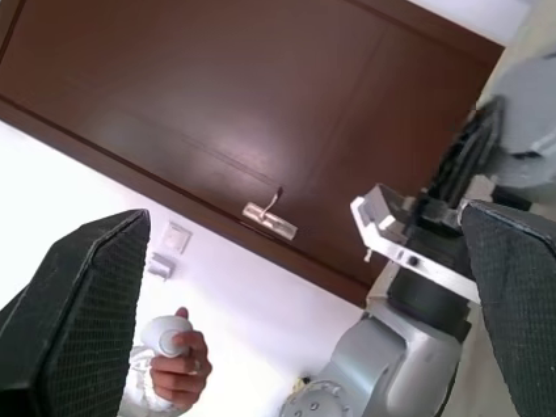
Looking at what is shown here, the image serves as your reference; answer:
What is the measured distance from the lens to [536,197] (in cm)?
26.7

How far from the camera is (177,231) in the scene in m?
1.327

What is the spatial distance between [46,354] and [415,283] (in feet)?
0.859

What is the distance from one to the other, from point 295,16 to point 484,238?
45.40 inches

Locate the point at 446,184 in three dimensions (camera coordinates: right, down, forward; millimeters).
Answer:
(91, -14, 284)

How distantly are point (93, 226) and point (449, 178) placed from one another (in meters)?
0.235

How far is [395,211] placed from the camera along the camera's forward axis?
1.040 ft

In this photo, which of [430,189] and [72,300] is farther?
[430,189]

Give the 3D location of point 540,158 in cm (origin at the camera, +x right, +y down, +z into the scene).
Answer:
(12.9, -2.5, 25.6)

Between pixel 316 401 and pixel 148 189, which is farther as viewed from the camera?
pixel 148 189

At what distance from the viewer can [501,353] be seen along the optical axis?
0.305 feet

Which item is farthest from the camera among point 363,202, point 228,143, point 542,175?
point 228,143

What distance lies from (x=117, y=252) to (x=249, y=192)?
117.3cm

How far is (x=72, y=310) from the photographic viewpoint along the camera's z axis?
67 millimetres

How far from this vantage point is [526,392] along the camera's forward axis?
85 mm

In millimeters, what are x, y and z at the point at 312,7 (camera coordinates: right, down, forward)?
(80, -460, 1155)

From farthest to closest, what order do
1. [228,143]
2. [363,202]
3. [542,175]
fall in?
[228,143], [363,202], [542,175]

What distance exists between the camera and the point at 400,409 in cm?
28.6

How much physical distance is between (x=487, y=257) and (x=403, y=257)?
20.3cm

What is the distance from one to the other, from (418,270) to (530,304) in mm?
213

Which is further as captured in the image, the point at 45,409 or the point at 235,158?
the point at 235,158

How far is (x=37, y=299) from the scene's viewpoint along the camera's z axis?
0.068 meters

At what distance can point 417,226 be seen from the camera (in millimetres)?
296
